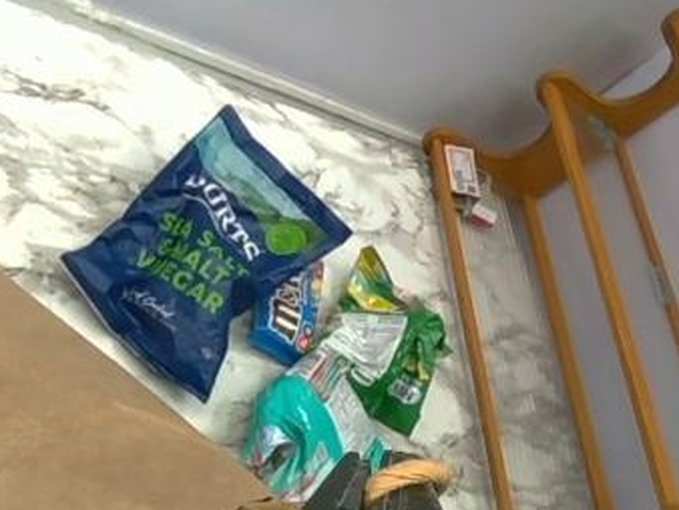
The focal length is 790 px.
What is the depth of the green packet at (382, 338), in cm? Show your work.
True size ≈ 8.8 cm
Edges: (338, 318), (435, 362)
Size in the image = sqrt((435 - 338)^2 + (362 - 318)^2) = 107 px
Distance from the camera = focal length * true size / size in the image = 790 * 8.8 / 107 = 65.0 cm
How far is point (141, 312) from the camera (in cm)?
51.6
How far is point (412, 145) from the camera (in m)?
0.898
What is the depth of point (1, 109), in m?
0.531
